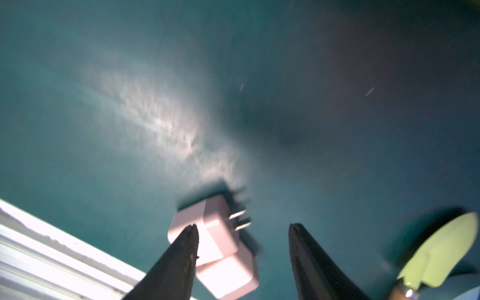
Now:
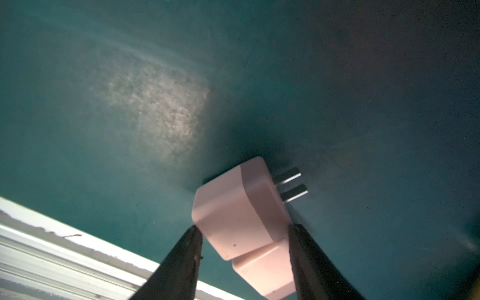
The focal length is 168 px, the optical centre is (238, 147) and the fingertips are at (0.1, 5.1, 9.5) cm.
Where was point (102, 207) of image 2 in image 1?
[101, 223]
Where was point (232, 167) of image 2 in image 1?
[201, 200]
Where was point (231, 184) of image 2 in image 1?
[198, 214]
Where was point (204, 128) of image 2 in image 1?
[184, 172]
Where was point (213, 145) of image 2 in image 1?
[189, 184]
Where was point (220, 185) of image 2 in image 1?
[191, 213]
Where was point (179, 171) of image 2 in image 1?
[162, 200]
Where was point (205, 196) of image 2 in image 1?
[179, 221]
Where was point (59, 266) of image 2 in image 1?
[55, 268]
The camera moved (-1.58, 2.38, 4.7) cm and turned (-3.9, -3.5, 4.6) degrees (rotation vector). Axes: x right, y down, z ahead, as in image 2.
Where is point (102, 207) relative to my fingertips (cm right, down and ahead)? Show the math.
Same point in image 1: (101, 223)
Lens distortion: small
Without the rotation = (101, 223) rotated by (3.9, 3.5, -4.6) degrees = (126, 216)
Shift in x = 126 - 102 = 24 px
Pixels from centre = 126 - 238 = -112 px
Depth = (focal length × move right - pixels from centre × move ahead) / shift = (168 × (-1.58) - (-112) × 4.7) / 24 = (-265.44 - (-526.4)) / 24 = 260.96 / 24 = 10.9 cm
Right of the camera ≈ -8.8 cm
Down from the camera ≈ 3.7 cm
Offset = (right, down, depth) - fingertips = (-8.8, 3.7, 10.9) - (0.1, 5.1, 9.5) = (-8.9, -1.4, 1.4) cm
Between the fingers? no
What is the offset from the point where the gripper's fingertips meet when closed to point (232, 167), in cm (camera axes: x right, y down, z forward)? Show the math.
Same point in image 1: (201, 200)
Lens distortion: small, but non-square pixels can throw off triangulation
Depth by eye ≈ 10.7 cm
Right of the camera = (x - centre x) × depth / focal length = (232 - 238) × 10.7 / 168 = -0.4 cm
Down from the camera = (y - centre y) × depth / focal length = (167 - 147) × 10.7 / 168 = 1.3 cm
Offset = (right, down, depth) - fingertips = (-0.4, 1.3, 10.7) - (0.1, 5.1, 9.5) = (-0.5, -3.8, 1.2) cm
Between the fingers? no
